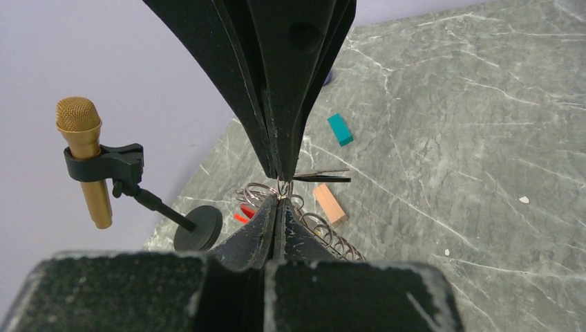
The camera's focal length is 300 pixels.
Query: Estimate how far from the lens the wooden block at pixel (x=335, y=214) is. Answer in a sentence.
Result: It's about 0.440 m away.
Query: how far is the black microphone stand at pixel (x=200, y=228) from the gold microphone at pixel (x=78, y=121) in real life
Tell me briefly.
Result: Estimated: 0.281 m.
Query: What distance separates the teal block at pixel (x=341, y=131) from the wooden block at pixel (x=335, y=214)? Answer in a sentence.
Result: I'd say 0.172 m.
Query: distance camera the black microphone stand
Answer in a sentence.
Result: That's 0.568 m.
